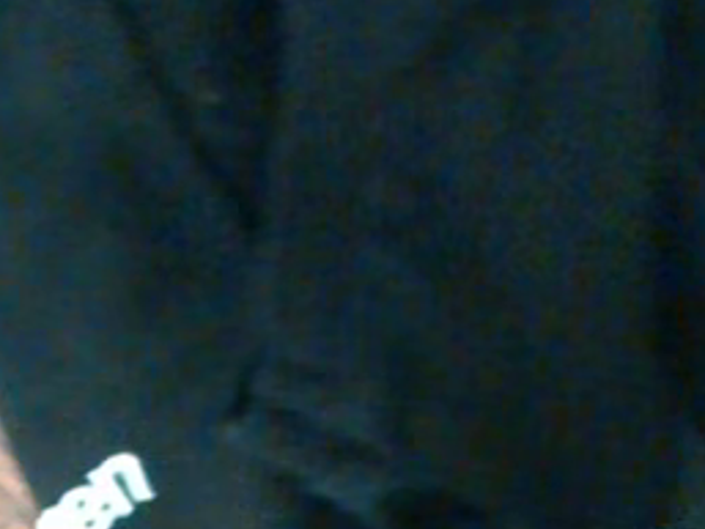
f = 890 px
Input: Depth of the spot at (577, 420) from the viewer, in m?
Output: 0.151 meters or so.
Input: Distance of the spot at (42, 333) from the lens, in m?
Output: Depth: 0.155 meters.
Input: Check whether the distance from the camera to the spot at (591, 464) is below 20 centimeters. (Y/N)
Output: Y
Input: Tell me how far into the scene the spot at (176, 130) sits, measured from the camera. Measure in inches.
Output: Its depth is about 6.2 inches.
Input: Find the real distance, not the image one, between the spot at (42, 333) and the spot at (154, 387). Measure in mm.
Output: Roughly 23 millimeters.
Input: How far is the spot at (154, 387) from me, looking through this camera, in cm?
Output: Close to 15.3 centimeters.
